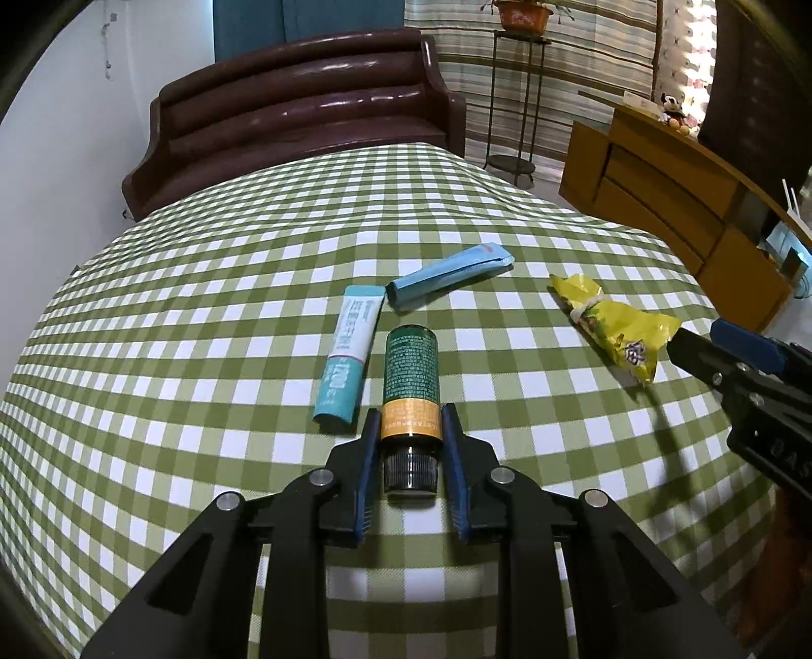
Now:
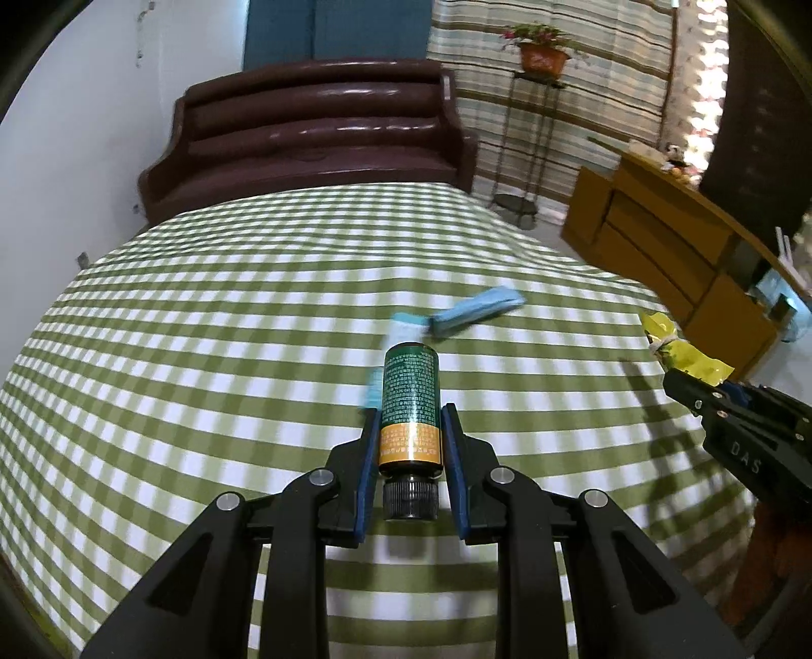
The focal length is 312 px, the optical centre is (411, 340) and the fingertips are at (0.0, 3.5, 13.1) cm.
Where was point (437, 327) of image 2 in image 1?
[404, 298]
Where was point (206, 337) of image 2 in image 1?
[186, 338]
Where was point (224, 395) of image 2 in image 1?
[209, 407]
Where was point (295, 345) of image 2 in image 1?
[284, 335]
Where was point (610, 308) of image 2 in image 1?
[618, 262]
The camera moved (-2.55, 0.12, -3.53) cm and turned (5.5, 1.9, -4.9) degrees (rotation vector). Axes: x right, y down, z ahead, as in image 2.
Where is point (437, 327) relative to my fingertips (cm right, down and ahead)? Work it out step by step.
Match in image 1: (404, 298)
Lens distortion: small
With the camera's turn undone = (404, 298) rotated by (-5.5, -1.9, 4.9) degrees = (396, 327)
Disparity in x = 396 - 437 = -41 px
Pixels from centre = 396 - 411 = -15 px
Depth = (focal length · move right - pixels from centre · move ahead) / disparity = (312 · (-2.55) - (-15) · (-3.53)) / (-41) = (-795.6 - 52.95) / (-41) = -848.55 / (-41) = 20.7 cm
Right of the camera = (x - centre x) · depth / focal length = (437 - 411) · 20.7 / 312 = 1.7 cm
Down from the camera = (y - centre y) · depth / focal length = (327 - 340) · 20.7 / 312 = -0.9 cm
Offset = (right, down, depth) - fingertips = (1.7, -0.9, 20.7) - (0.0, 3.5, 13.1) = (1.7, -4.4, 7.6) cm
Would closing now pinch that exact spot? no
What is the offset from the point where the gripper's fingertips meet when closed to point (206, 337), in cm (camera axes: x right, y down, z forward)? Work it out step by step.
Match in image 1: (186, 338)
Lens distortion: too large to triangulate
Depth by eye ≈ 19.7 cm
Right of the camera ≈ -15.4 cm
Down from the camera ≈ -0.2 cm
Offset = (right, down, depth) - fingertips = (-15.4, -0.2, 19.7) - (0.0, 3.5, 13.1) = (-15.4, -3.7, 6.6) cm
Would closing now pinch that exact spot? no
